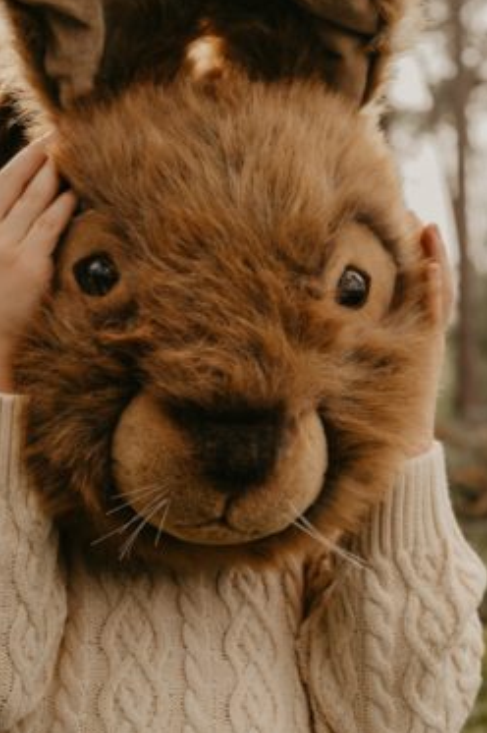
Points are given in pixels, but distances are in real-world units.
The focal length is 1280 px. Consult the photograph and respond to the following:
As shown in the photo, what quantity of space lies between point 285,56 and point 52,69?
0.30 meters

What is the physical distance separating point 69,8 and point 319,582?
0.83 m

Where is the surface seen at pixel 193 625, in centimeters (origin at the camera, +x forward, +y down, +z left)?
(166, 33, 6)

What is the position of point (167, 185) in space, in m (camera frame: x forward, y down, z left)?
(1.47, -0.21, 0.09)

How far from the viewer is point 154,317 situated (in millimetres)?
1420

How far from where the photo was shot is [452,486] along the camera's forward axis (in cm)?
857

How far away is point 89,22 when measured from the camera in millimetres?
1553

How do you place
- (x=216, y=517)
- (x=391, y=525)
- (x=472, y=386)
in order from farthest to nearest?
(x=472, y=386) > (x=391, y=525) > (x=216, y=517)

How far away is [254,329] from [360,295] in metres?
0.19

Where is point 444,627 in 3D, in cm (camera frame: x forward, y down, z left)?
(168, 33, -26)

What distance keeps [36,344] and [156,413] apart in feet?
0.71

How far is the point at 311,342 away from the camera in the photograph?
143cm

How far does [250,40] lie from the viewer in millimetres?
1651

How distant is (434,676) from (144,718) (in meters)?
0.37

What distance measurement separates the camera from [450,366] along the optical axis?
31015mm

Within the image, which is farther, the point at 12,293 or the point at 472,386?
the point at 472,386

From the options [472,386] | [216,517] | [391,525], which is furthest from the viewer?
[472,386]

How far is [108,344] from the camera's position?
1436 mm

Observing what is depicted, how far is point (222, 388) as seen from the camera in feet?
4.45

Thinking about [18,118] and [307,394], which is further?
[18,118]

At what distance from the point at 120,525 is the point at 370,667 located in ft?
1.31

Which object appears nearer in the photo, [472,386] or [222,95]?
[222,95]

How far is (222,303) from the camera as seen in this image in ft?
4.59
